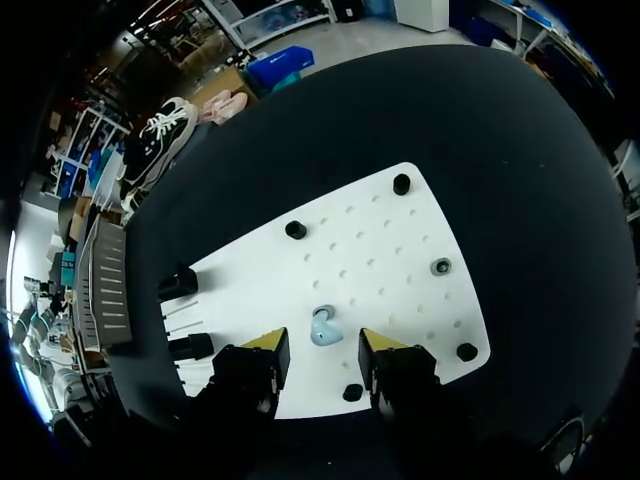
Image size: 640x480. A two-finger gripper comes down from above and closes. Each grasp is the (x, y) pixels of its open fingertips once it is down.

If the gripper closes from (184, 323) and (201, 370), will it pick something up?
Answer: Yes

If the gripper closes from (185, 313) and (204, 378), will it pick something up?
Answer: Yes

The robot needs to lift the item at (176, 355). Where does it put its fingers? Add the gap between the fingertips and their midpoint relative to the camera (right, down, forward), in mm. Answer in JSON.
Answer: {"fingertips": [[189, 325], [203, 367]], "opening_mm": 43, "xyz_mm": [-123, 91, 160]}

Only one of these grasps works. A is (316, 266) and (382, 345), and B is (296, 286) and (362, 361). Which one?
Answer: B

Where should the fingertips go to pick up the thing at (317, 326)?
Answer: [[303, 296], [356, 351]]

